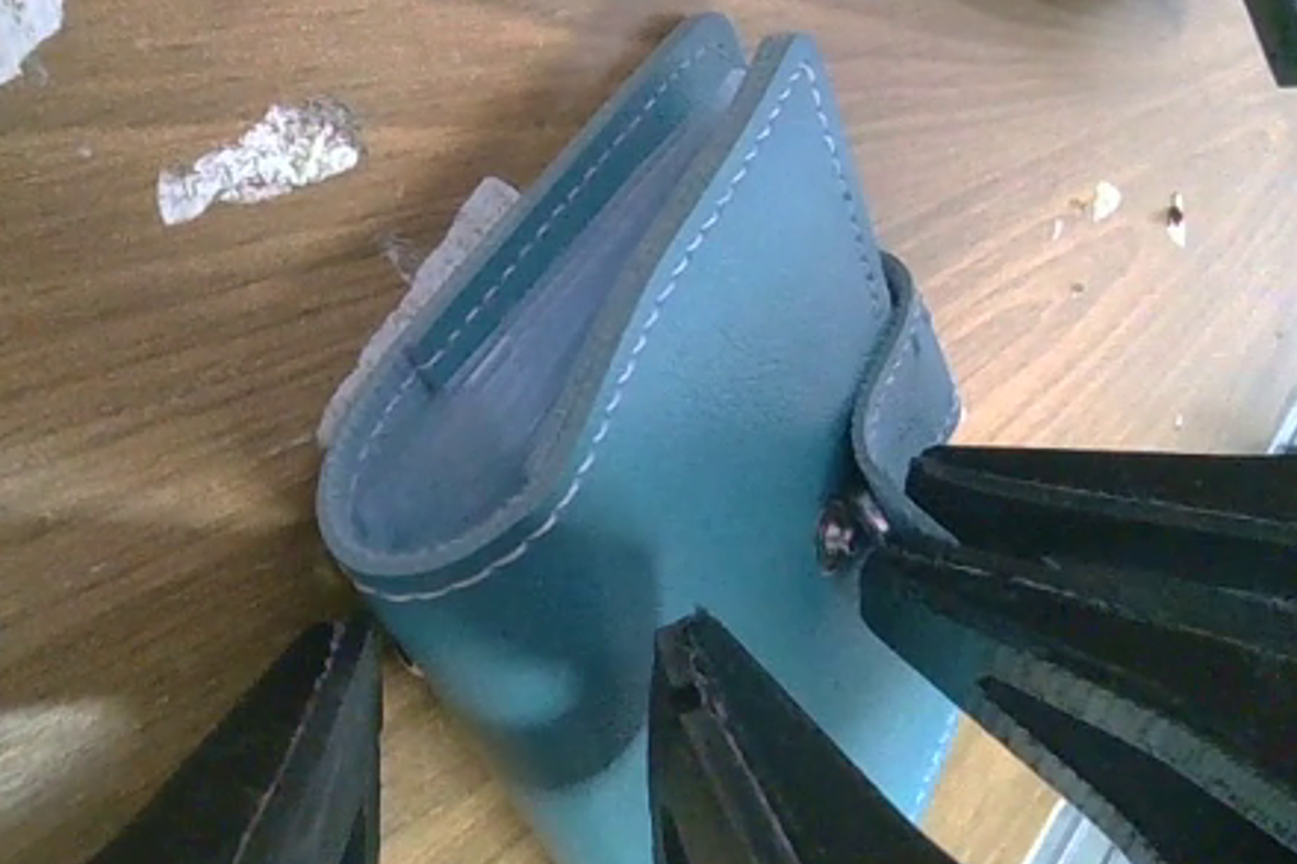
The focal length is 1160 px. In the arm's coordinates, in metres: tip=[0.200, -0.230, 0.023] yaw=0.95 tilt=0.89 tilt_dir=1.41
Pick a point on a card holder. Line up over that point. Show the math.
Card holder: pixel (599, 449)
Going straight down, the gripper lands at: (515, 692)
Offset right in the image ≈ 0.000 m
Offset up in the image ≈ 0.022 m
Image right, in the arm's axes = (cos(yaw), sin(yaw)) = (cos(0.95), sin(0.95)) = (0.582, 0.813)
Image up, in the arm's axes = (-sin(yaw), cos(yaw)) = (-0.813, 0.582)
Move = offset right · image right + offset up · image up = 0.000 · (0.582, 0.813) + 0.022 · (-0.813, 0.582) = (-0.018, 0.013) m
New position = tip + move = (0.200, -0.230) + (-0.018, 0.013) = (0.182, -0.217) m
Length of the move = √((-0.018)² + 0.013²) = 0.022 m
Already lined up (within 0.02 m)? 0.022 ≥ 0.02, so no
